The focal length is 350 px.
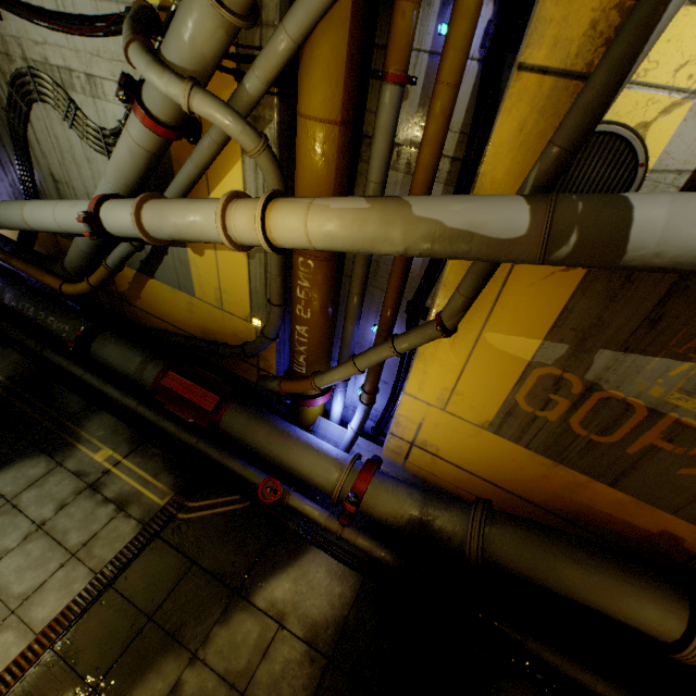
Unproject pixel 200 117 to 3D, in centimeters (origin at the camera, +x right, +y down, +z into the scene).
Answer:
(-193, -301, 455)

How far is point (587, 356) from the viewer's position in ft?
12.8

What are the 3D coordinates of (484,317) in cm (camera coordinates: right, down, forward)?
(165, -38, 421)

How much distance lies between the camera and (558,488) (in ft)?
16.7

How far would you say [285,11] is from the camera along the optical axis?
141 inches

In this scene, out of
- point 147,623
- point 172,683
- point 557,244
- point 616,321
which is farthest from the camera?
point 147,623

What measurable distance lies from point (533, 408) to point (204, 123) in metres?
5.71

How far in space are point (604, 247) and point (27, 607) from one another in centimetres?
733

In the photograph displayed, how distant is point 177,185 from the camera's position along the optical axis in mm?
4820

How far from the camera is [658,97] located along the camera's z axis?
104 inches

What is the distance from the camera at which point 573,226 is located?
2.32 metres

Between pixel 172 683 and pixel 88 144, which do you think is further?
pixel 88 144

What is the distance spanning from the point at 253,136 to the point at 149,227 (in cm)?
172

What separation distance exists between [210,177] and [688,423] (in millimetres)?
6667

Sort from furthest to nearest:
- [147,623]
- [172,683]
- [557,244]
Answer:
[147,623]
[172,683]
[557,244]

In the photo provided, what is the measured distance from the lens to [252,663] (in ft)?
14.2

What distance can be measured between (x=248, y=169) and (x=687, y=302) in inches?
200

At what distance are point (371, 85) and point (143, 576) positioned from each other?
22.7 feet

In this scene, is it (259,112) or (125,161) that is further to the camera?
(125,161)

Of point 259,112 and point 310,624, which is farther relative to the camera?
point 310,624

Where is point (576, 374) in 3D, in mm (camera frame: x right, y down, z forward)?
(2678, 312, 4070)

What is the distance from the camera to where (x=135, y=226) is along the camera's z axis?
4289 mm

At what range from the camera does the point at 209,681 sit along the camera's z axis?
13.6 feet
